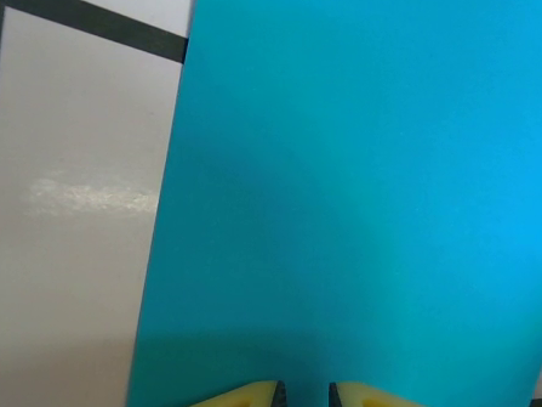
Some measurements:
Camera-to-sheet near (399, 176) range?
About 103 mm.
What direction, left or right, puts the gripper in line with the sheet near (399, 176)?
Right.
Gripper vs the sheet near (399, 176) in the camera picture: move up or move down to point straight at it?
Up.
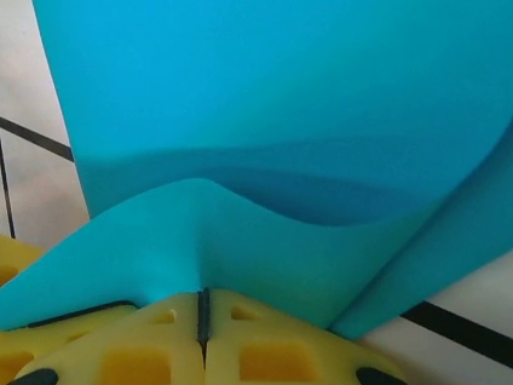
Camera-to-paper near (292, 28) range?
About 66 mm.
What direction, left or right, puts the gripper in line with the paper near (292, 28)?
Right.
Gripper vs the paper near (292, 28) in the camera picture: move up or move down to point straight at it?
Up.
